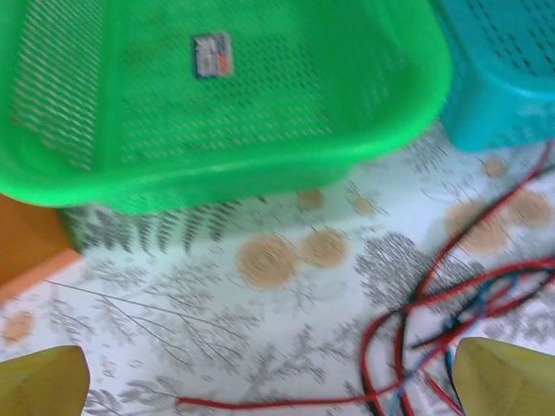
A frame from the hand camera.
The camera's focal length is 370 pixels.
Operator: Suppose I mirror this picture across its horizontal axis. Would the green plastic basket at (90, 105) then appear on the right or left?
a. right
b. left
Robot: b.
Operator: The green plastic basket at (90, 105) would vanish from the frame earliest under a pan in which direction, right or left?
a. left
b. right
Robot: b.
